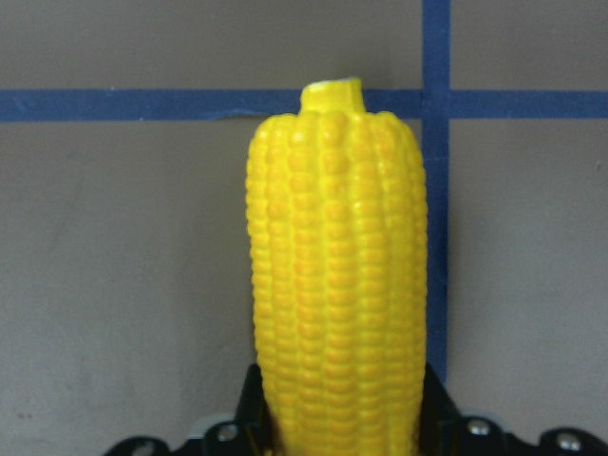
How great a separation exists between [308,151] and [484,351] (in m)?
0.110

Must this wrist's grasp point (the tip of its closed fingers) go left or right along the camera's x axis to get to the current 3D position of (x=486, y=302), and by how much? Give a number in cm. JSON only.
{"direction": "right", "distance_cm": 5.6}

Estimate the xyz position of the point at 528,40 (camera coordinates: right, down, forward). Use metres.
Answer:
(0.078, -0.066, 0.153)

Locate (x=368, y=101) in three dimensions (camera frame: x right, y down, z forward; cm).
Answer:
(2.1, -4.4, 15.0)

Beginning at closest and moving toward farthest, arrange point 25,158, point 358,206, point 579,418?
point 358,206 < point 25,158 < point 579,418

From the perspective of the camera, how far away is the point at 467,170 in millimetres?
157

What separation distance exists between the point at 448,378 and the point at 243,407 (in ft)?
0.275

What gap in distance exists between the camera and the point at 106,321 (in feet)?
0.495

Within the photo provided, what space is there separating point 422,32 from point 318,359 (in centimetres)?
11.2

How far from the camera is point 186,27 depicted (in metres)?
0.140

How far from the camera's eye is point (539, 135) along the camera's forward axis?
0.520ft

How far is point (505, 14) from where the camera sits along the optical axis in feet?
0.494

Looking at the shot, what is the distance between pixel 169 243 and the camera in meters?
0.150

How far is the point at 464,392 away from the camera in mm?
170

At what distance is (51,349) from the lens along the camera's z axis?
15.0 cm

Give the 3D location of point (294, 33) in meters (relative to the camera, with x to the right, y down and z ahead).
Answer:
(-0.004, -0.064, 0.144)

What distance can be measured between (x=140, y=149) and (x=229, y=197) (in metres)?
0.033

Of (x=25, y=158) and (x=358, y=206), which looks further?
(x=25, y=158)

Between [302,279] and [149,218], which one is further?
[149,218]

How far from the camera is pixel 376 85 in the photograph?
149mm

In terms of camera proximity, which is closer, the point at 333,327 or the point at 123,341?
the point at 333,327

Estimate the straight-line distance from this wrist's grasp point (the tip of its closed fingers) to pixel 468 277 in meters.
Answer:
0.063

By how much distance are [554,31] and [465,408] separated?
0.141m

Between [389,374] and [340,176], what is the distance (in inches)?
2.19

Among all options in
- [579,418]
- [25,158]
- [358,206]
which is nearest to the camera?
[358,206]

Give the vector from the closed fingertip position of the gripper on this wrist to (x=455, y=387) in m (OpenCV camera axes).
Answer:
(0.045, 0.003, 0.008)
